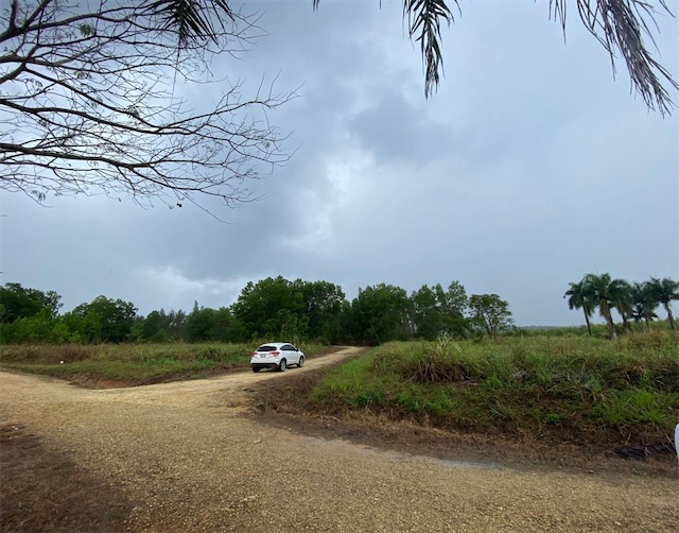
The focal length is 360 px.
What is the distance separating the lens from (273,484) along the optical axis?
3781 millimetres

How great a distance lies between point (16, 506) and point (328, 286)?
74.0 metres

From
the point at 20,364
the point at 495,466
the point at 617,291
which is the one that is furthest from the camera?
the point at 617,291

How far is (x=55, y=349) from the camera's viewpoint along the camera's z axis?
2742 cm

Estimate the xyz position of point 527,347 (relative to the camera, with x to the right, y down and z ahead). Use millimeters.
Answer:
(5143, 2216, 9867)

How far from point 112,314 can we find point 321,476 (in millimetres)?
82589

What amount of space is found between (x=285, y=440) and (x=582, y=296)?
49.7m

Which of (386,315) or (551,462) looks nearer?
(551,462)

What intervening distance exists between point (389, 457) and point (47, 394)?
12.2m

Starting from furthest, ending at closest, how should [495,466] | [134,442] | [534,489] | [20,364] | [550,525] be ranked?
[20,364], [134,442], [495,466], [534,489], [550,525]

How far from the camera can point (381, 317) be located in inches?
2756

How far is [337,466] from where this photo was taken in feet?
14.6

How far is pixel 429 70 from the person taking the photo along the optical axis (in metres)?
1.82

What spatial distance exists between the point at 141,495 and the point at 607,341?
1625 centimetres

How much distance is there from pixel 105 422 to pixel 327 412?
4.30 m

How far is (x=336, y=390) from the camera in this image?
348 inches

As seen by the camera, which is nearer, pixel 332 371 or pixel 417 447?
pixel 417 447

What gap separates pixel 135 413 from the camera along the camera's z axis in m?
7.62

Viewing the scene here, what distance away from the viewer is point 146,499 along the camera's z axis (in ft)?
11.2

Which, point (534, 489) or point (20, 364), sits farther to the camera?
point (20, 364)

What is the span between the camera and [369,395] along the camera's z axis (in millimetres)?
8094

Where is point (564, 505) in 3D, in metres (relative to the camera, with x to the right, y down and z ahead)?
(2.08, 2.21, 3.34)

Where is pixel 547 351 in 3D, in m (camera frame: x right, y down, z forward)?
(5.22, 2.14, 9.04)
